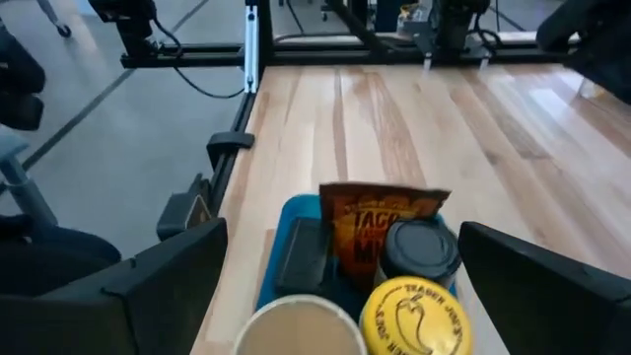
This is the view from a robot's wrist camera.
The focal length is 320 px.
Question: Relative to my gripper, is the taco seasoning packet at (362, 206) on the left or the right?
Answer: right

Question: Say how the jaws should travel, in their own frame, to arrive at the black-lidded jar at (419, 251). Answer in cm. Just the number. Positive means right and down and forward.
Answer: +4.6, +4.3, +5.5

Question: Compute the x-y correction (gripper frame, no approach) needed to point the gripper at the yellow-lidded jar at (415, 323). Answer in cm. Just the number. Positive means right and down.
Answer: +3.4, +5.4

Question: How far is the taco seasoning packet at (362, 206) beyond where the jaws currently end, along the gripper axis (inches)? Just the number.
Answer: 3.9

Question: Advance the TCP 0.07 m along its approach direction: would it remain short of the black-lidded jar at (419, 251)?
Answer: No.

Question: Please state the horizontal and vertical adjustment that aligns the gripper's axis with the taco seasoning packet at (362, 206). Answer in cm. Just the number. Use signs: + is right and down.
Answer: +2.0, +3.7

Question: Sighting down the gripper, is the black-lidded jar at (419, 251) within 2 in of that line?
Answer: No.

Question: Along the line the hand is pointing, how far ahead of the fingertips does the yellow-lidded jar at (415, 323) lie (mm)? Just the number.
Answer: 15

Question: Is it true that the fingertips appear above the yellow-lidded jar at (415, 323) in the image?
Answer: Yes.

